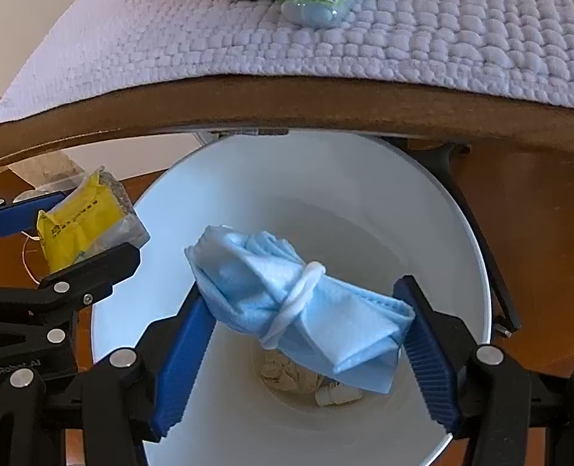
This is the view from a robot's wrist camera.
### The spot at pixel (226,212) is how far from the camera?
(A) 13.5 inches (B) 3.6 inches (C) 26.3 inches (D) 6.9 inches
(A)

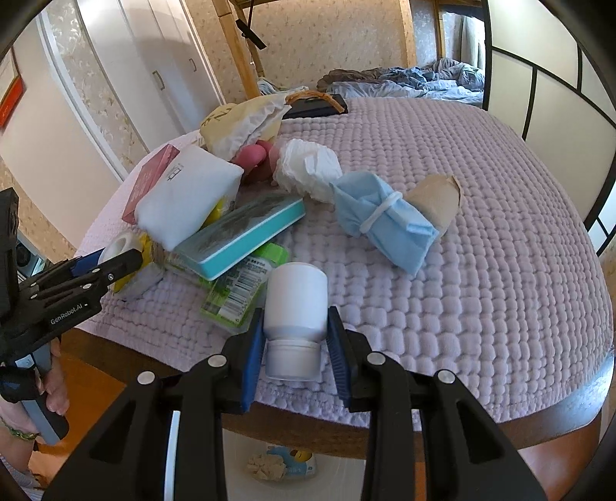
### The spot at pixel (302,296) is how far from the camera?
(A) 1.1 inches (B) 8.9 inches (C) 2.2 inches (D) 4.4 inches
(D)

